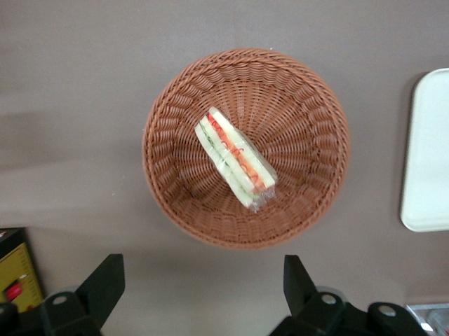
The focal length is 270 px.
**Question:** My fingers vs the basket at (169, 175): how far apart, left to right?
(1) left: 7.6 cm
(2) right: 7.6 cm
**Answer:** (1)

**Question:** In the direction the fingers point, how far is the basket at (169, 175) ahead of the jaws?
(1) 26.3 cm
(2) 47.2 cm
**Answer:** (1)

